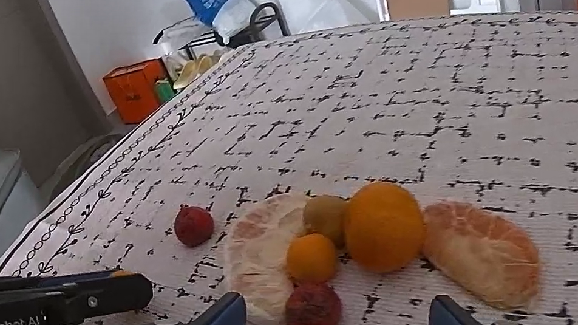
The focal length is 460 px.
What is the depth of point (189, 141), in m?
0.390
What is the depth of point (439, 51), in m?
0.384
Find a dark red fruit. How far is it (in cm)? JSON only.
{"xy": [313, 310], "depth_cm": 18.7}
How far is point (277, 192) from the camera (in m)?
0.284
